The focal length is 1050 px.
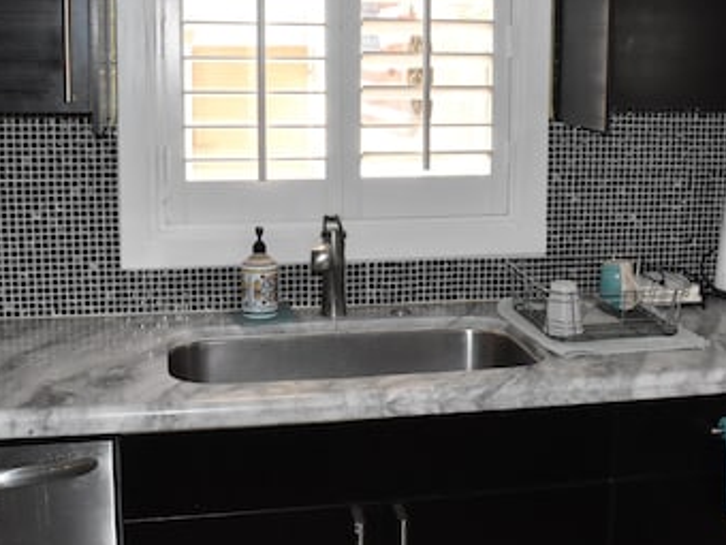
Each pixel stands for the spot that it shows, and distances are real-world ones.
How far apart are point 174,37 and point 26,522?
1.02 meters

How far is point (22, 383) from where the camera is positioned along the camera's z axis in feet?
6.08

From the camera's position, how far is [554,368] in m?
1.91

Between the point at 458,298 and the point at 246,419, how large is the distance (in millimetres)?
838

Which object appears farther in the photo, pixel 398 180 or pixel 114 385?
pixel 398 180

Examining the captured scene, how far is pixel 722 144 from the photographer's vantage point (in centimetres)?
247

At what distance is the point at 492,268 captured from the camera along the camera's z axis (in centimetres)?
246

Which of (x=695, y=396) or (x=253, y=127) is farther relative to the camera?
(x=253, y=127)

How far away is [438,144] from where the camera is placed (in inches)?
92.5

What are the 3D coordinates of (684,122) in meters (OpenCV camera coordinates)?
(0.77, -0.36, 2.45)

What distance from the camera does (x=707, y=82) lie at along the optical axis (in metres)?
2.11

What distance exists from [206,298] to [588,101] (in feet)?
3.10

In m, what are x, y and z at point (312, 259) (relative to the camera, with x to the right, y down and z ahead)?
(-0.10, -0.03, 2.23)

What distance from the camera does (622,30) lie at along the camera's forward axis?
2.07m

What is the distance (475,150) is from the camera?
7.76 feet

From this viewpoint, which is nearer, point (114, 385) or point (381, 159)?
point (114, 385)

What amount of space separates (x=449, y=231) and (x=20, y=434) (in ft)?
3.51

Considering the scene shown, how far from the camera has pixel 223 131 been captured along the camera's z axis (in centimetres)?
227

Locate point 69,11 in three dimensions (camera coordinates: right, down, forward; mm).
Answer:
(-520, -463, 1873)

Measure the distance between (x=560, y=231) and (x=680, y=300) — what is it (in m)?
0.33

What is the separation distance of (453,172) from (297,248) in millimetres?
393
